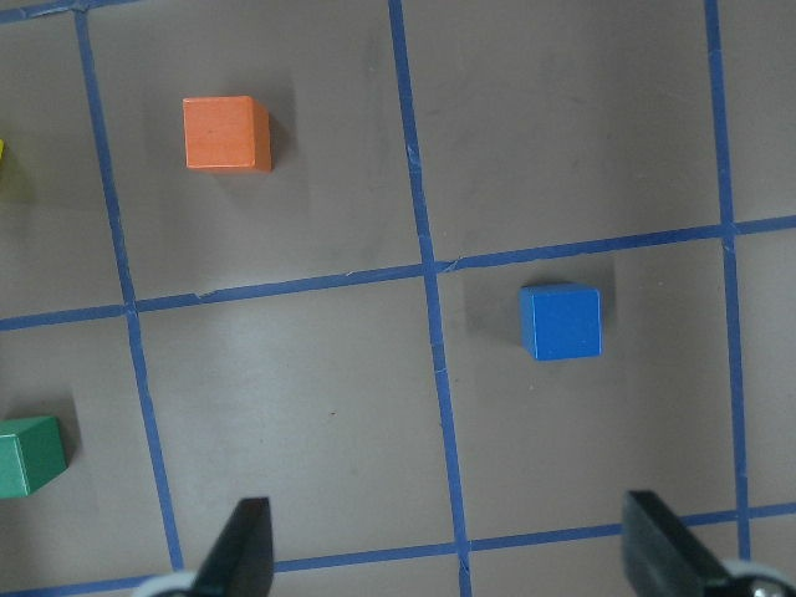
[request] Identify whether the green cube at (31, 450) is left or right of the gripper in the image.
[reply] Left.
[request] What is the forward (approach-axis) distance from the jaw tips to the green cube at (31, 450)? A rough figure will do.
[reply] Approximately 11 in.
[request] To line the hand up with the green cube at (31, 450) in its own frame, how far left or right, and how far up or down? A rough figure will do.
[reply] Left: 12 in, down: 4 in.
